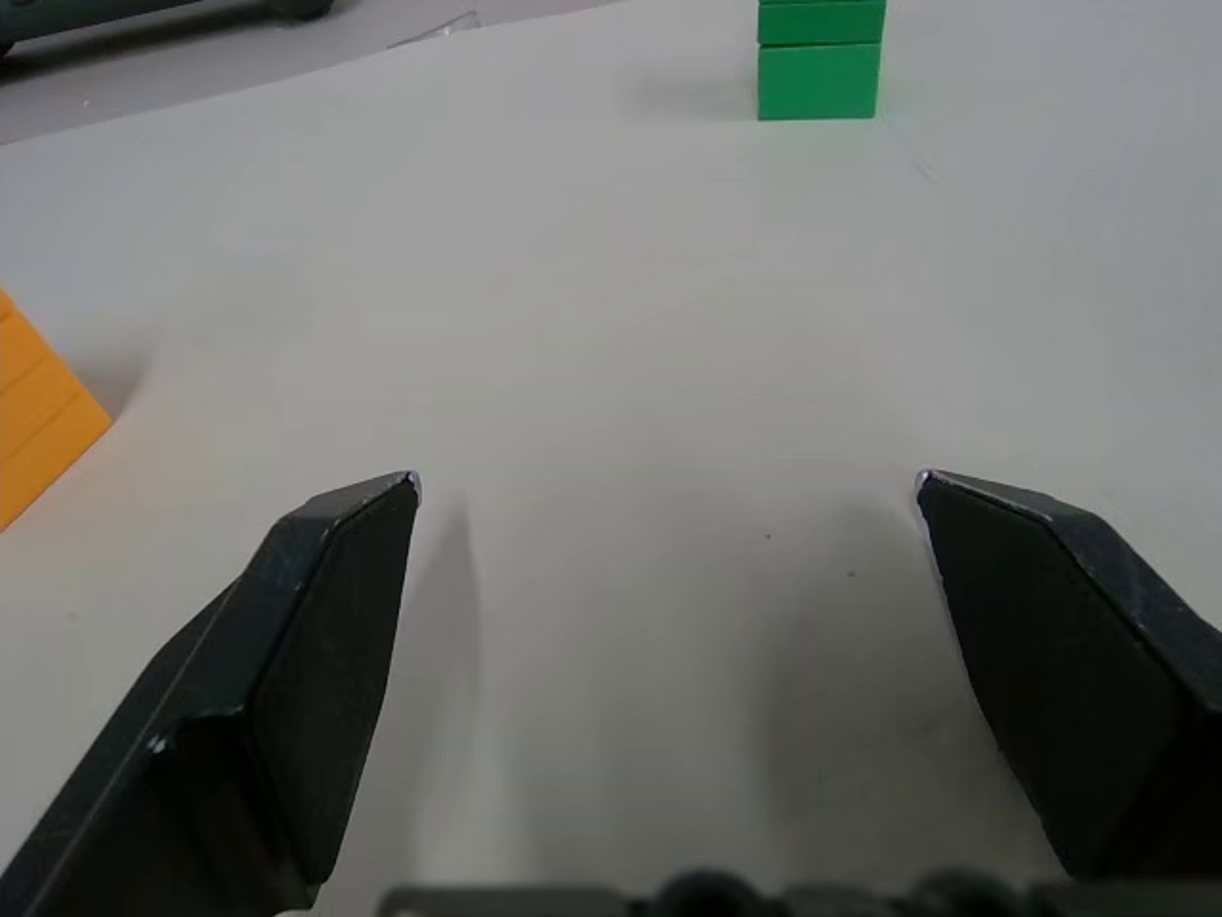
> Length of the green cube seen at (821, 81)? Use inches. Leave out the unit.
1.2
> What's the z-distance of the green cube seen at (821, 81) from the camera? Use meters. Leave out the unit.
0.199
